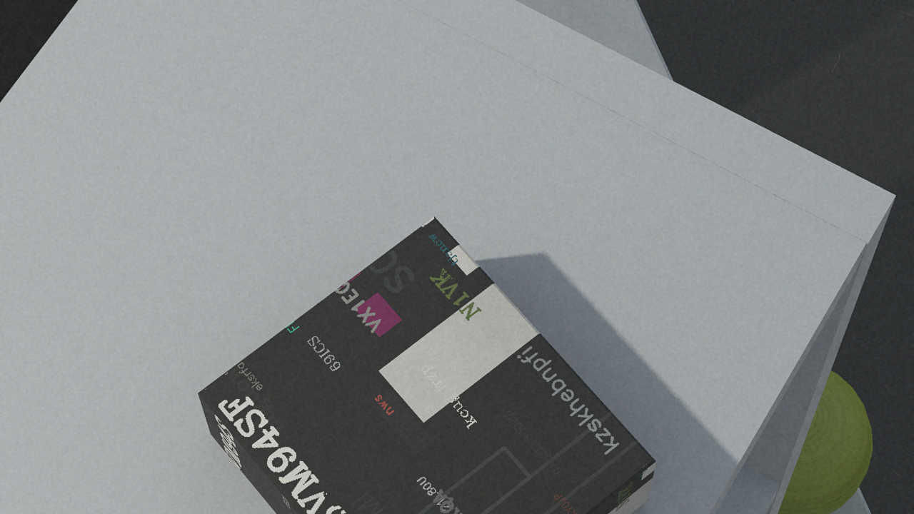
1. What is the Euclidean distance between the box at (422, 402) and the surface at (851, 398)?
As the crow flies, the box at (422, 402) to the surface at (851, 398) is 47.8 centimetres.
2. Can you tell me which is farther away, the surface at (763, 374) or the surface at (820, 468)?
As for the surface at (763, 374) and the surface at (820, 468), the farther away is the surface at (820, 468).
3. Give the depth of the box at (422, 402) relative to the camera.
The depth of the box at (422, 402) is 60.3 centimetres.
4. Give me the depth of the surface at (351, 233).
By my estimate, the surface at (351, 233) is 65.9 centimetres from the camera.
